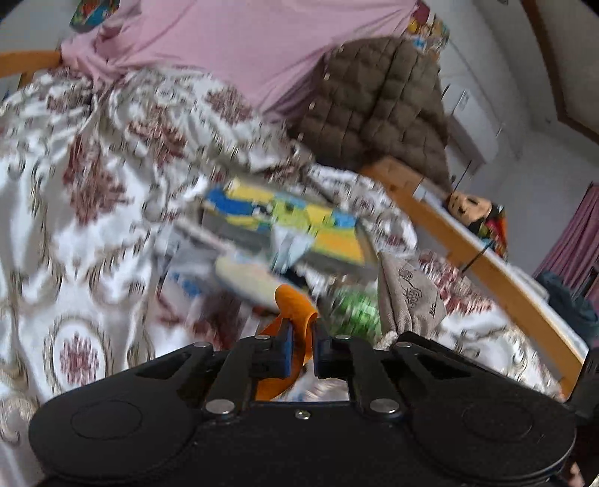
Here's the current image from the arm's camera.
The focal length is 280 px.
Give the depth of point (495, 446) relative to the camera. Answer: about 3.7 cm
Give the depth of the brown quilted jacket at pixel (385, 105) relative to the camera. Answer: about 84.3 cm
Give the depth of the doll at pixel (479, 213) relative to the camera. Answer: about 74.8 cm
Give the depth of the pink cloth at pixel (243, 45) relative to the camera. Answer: about 88.3 cm
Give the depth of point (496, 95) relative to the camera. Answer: about 165.1 cm
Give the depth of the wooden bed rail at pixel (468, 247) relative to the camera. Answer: about 62.3 cm
